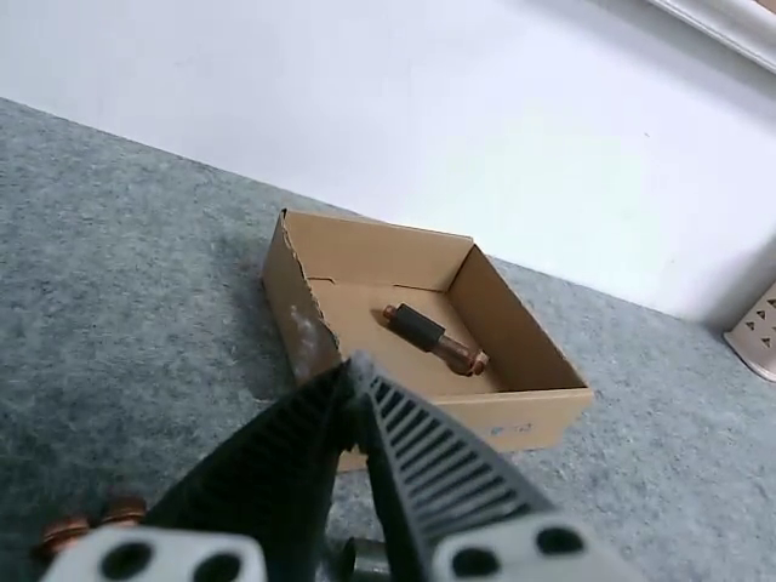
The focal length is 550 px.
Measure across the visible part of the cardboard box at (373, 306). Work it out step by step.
True size ≈ 20.0 cm
Endpoints: (263, 270), (577, 374)
Size in the image = √((577 - 263)² + (374 - 270)²) = 331 px
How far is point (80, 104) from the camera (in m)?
0.41
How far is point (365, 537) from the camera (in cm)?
23.8
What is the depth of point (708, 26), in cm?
41.1
